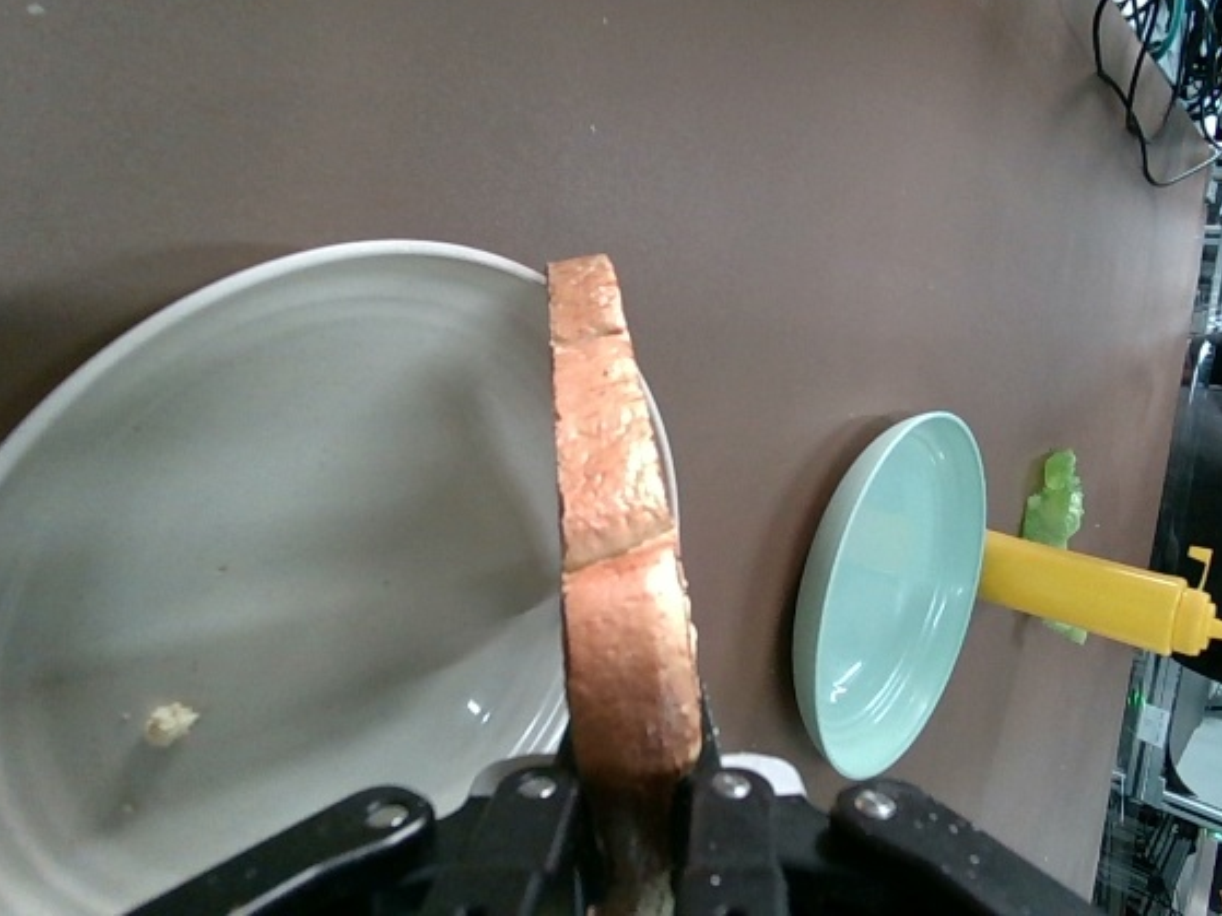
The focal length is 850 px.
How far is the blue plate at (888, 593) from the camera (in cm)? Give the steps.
Actual size ≈ 19.3 cm
Edges: (845, 773), (929, 414)
Size in pixels = sqrt((929 - 845)^2 + (773 - 414)^2) = 369 px
Distance from the camera = focal length * actual size / size in pixels = 850 * 19.3 / 369 = 44.5 cm
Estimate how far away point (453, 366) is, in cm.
23.1
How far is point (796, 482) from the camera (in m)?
0.40
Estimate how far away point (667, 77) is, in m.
0.29
